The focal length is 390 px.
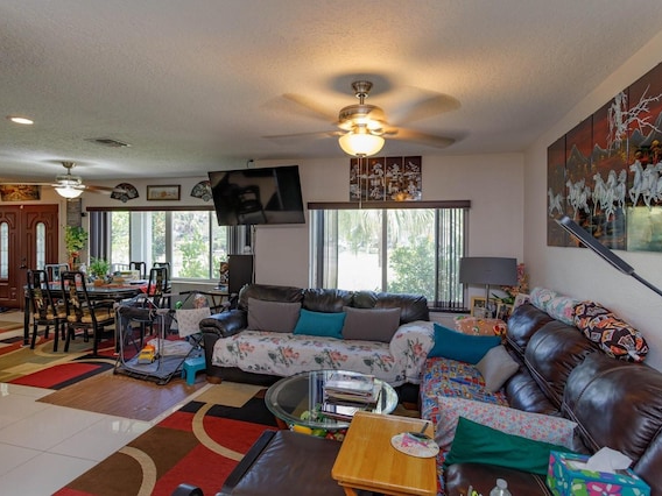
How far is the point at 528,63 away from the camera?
7.12 ft

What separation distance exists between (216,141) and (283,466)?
318cm

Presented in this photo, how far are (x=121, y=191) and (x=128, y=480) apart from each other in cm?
541

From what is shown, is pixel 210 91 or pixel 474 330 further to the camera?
pixel 474 330

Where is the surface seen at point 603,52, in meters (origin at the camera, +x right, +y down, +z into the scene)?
(1.44, -1.03, 2.03)

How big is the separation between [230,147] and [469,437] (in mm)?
3603

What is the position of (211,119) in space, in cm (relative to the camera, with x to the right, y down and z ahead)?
(-99, -107, 322)

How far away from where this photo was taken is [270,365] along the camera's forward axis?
144 inches

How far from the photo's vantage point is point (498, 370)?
2.62m

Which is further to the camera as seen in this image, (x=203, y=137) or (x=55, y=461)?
(x=203, y=137)

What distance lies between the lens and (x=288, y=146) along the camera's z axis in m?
4.09

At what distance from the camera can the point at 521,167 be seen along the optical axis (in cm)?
431

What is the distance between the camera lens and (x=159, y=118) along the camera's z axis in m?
3.21

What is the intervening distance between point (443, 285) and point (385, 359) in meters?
1.59

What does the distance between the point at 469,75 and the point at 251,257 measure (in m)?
3.63

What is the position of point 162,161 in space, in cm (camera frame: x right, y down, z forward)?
(-218, -112, 501)

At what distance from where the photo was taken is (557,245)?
3.13 metres

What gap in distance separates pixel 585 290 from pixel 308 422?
204 centimetres

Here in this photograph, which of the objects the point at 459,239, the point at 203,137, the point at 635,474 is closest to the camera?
the point at 635,474

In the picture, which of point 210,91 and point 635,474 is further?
point 210,91

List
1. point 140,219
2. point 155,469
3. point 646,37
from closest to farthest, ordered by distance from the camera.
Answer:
point 646,37 → point 155,469 → point 140,219

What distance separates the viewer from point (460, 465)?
167 cm

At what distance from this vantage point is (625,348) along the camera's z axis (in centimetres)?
182
